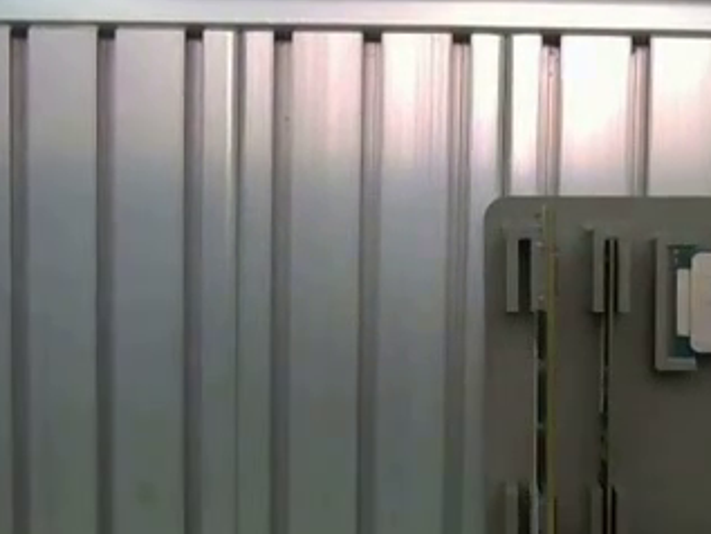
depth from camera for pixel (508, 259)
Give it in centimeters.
36.1 centimeters
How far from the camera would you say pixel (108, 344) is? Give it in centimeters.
41.7 centimeters
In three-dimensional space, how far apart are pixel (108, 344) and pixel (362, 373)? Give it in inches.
4.5 inches
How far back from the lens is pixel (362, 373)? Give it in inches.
15.7 inches
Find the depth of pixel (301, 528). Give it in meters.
0.403 meters
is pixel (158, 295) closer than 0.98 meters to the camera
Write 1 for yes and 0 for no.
1
